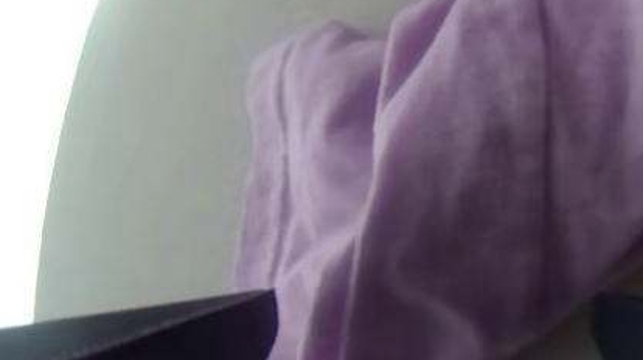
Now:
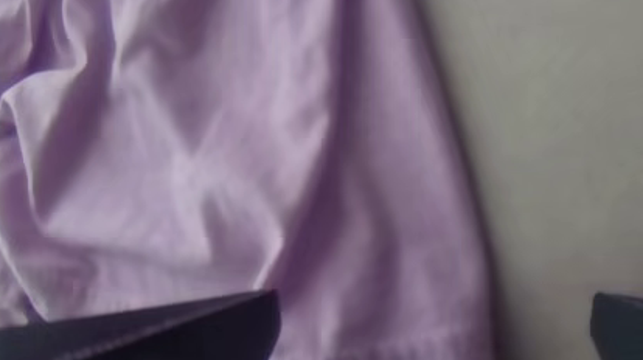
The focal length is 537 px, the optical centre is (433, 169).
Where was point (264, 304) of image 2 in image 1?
on the gripper
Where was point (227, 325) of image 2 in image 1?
on the gripper
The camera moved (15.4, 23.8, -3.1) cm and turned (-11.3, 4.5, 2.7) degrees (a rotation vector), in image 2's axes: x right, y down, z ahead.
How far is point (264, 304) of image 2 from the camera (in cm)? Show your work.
In image 1: it moves with the camera, so can't triangulate
Estimated depth ≈ 9.8 cm
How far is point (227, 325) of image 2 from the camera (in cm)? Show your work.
In image 1: it moves with the camera, so can't triangulate
Estimated depth ≈ 8.4 cm
